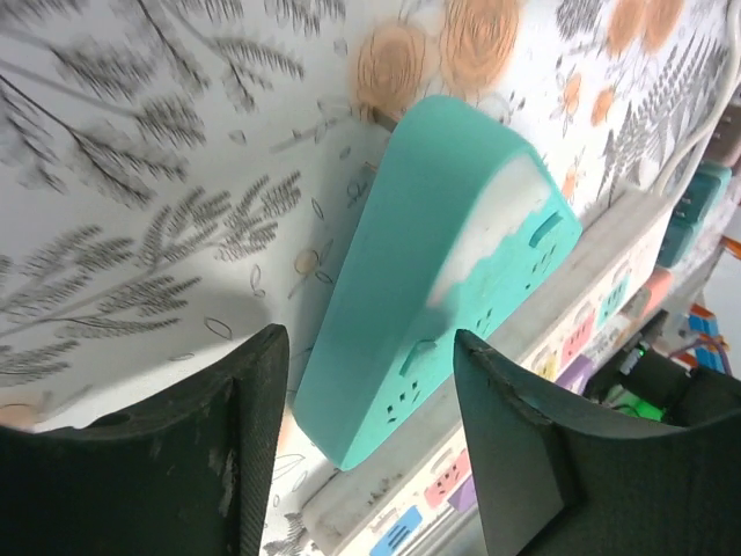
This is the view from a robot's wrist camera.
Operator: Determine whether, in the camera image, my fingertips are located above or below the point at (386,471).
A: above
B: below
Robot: A: above
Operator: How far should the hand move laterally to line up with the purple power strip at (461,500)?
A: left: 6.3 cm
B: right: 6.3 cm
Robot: B: right: 6.3 cm
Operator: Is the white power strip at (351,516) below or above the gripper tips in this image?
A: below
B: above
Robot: A: below
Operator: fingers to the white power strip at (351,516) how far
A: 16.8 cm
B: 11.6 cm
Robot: B: 11.6 cm
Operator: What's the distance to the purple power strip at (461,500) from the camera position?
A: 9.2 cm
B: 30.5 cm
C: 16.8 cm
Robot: B: 30.5 cm
